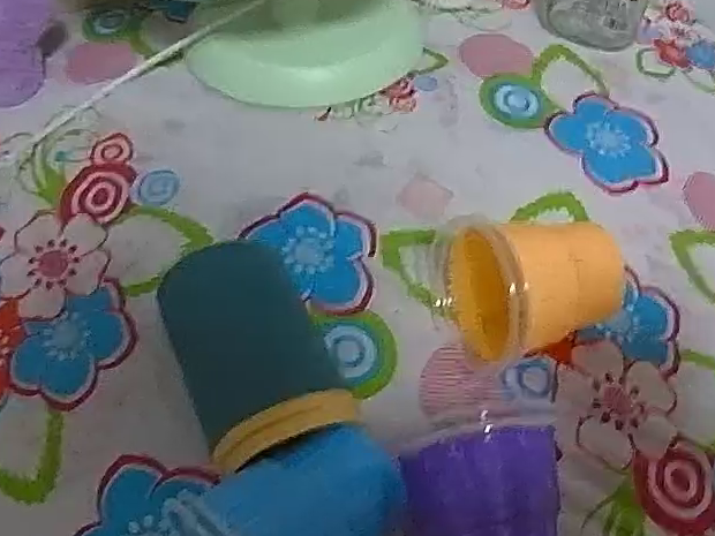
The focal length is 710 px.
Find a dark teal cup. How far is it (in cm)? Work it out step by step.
Position in the image: (243, 342)
Endpoints: (177, 363), (306, 308)
Size in the image = √((306 − 177)² + (363 − 308)²) = 140 px
Actual size ≈ 6.2 cm
Distance = focal length × actual size / size in the image = 710 × 6.2 / 140 = 31.4 cm
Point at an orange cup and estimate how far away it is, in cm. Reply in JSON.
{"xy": [528, 285], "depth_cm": 30.3}
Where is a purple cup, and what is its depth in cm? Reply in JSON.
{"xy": [482, 521], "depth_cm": 26.1}
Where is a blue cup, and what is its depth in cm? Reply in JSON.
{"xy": [287, 521], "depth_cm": 25.4}
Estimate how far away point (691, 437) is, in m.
0.338
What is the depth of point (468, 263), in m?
0.358
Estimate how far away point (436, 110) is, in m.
0.447
